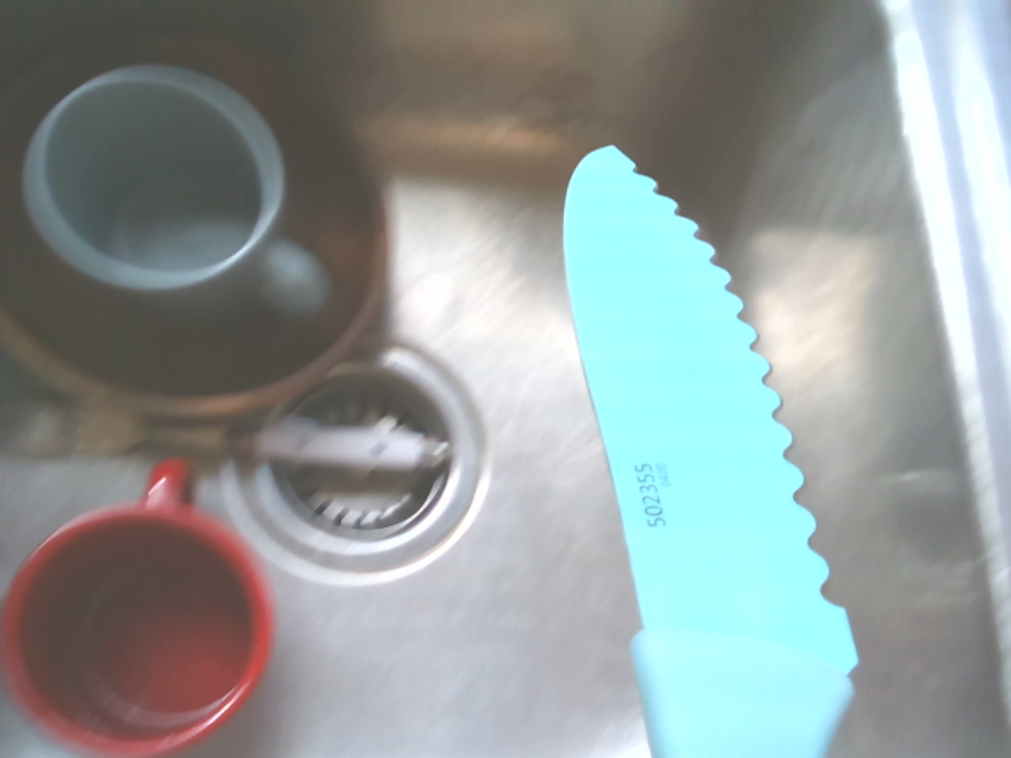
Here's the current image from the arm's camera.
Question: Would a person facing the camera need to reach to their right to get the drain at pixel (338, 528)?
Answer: yes

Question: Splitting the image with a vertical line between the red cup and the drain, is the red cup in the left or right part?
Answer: left

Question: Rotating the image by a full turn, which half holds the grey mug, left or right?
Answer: left

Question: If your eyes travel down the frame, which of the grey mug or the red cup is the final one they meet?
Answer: the red cup

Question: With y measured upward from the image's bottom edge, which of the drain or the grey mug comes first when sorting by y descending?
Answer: the grey mug

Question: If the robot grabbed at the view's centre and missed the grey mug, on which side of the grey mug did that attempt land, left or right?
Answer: right

